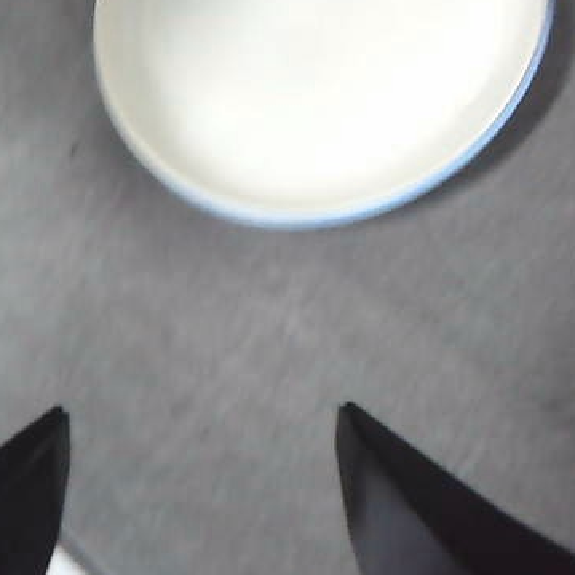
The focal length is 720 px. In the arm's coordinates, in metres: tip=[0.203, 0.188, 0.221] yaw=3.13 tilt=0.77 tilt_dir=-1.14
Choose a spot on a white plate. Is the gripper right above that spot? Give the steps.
White plate: pixel (323, 35)
Spot straight below the gripper: (381, 466)
Offset right in the picture ~ -0.011 m
Offset up in the picture ~ 0.197 m
Picture right, in the arm's axes = (cos(yaw), sin(yaw)) = (cos(3.13), sin(3.13)) = (-1.000, 0.012)
Picture up, in the arm's axes = (-sin(yaw), cos(yaw)) = (-0.012, -1.000)
Move = offset right * picture right + offset up * picture up = -0.011 * (-1.000, 0.012) + 0.197 * (-0.012, -1.000) = (0.009, -0.197) m
Target = tip + move = (0.203, 0.188) + (0.009, -0.197) = (0.212, -0.009) m
Distance to move = sqrt(0.009**2 + (-0.197)**2) = 0.197 m
Lined up (within 0.02 m)? 0.197 >= 0.02, so no
